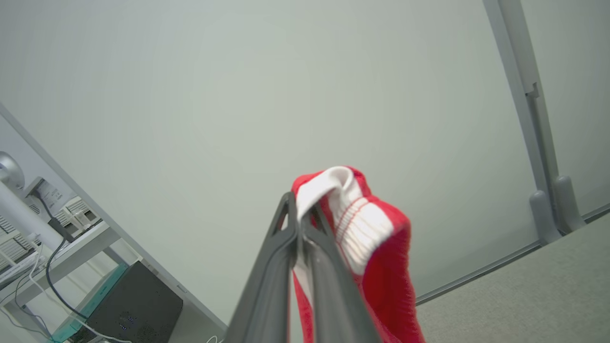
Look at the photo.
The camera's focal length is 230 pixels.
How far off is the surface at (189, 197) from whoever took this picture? Measured from the camera, the surface at (189, 197) is 55 centimeters away.
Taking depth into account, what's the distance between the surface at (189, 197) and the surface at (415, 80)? The actual distance between the surface at (189, 197) and the surface at (415, 80) is close to 57 centimeters.
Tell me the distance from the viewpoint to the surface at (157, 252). The distance from the camera to the surface at (157, 252) is 60 centimeters.
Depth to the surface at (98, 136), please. From the look of it, the surface at (98, 136) is 49 centimeters from the camera.
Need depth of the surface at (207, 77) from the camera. The surface at (207, 77) appears at a camera distance of 46 centimeters.
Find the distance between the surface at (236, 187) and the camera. The distance from the camera to the surface at (236, 187) is 55 centimeters.
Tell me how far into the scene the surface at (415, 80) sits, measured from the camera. Looking through the camera, the surface at (415, 80) is about 48 centimeters away.
